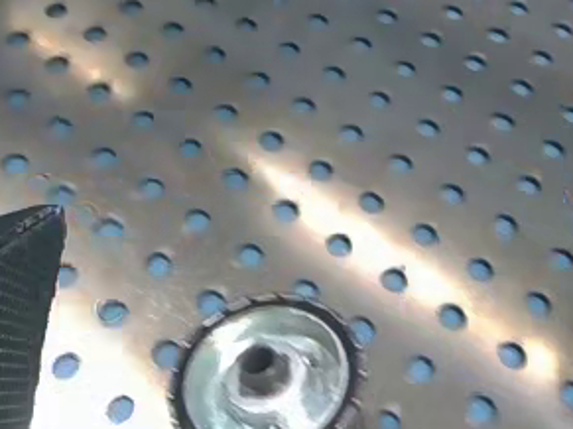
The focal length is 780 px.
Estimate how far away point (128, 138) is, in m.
0.222
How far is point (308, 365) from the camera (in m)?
0.159
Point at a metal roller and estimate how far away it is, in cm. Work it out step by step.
Pixel: (268, 378)
Edge pixels: (172, 413), (359, 407)
Span in the image = √((359 - 172)² + (413 - 407)²) = 187 px
True span ≈ 3.7 cm
Distance from the camera = focal length · true span / span in the image = 780 · 3.7 / 187 = 15.4 cm
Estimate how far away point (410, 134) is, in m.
0.231
